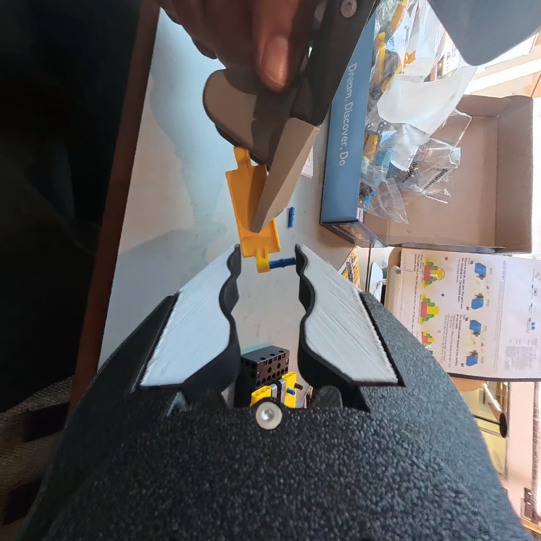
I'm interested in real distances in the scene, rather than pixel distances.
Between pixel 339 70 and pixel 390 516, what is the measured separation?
5.14 inches

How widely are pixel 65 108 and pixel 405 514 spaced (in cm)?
37.9

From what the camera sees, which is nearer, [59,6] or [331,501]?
[331,501]

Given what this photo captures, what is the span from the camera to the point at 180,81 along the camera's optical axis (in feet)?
0.506

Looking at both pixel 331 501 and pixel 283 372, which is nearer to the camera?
pixel 331 501

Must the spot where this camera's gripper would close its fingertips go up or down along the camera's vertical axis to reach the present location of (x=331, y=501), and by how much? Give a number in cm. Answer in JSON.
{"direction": "down", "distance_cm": 5.5}

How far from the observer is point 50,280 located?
180 mm

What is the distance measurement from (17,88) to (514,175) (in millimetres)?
766

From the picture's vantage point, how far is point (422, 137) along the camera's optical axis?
0.868ft

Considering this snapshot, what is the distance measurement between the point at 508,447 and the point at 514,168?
7641mm

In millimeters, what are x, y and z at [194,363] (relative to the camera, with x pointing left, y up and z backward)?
(22, -27, -67)

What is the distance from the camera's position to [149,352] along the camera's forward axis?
70 millimetres

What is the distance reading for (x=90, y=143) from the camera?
0.923ft

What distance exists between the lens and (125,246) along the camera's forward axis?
0.436ft

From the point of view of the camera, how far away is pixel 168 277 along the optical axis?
15.5 cm

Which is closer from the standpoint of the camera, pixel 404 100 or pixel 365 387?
pixel 365 387

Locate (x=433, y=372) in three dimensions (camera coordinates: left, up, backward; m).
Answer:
(-0.047, -0.029, -0.065)

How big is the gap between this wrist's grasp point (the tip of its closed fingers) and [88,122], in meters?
0.286

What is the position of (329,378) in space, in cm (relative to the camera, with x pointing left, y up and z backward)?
(-1.7, -3.2, -6.7)

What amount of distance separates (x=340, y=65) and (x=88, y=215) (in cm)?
37.3

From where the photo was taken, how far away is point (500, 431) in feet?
14.736

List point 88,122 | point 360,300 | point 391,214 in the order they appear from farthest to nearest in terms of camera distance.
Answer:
point 391,214 > point 88,122 > point 360,300

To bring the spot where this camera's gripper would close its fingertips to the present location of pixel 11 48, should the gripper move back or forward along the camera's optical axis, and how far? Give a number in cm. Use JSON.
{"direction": "forward", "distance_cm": 2.9}

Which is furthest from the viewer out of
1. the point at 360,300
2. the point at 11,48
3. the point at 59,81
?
the point at 59,81

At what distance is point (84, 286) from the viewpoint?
0.208 m

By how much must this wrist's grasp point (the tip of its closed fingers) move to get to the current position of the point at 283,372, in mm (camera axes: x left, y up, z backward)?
(-14, -122, -86)

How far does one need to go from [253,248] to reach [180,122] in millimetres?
103
